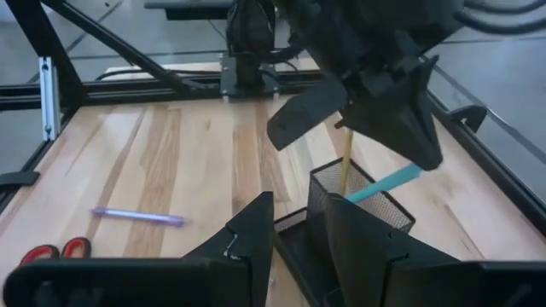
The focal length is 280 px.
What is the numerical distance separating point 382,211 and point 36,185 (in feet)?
1.610

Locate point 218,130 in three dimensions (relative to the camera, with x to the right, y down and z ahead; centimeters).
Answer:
(-10.2, -4.5, 51.6)

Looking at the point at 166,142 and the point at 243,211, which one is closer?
the point at 243,211

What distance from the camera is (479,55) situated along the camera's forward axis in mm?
2770

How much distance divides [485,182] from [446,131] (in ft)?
0.410

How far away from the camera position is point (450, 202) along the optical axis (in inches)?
15.58

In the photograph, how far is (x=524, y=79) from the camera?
7.952ft

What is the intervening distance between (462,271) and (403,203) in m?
0.393

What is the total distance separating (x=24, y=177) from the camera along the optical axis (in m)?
0.417

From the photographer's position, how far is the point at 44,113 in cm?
49.7

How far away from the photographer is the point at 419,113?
0.647ft

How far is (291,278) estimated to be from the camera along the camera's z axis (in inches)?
12.45

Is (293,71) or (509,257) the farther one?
(293,71)

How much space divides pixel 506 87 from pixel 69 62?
3.013 metres

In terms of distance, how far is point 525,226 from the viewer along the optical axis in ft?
1.202

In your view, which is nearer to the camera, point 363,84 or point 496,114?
point 363,84

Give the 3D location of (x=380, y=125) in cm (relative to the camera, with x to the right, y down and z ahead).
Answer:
(7.9, -2.1, 20.3)

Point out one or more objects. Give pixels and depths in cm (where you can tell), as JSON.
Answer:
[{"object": "brown pencil", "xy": [345, 167], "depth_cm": 31.3}, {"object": "teal pen", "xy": [385, 184]}]
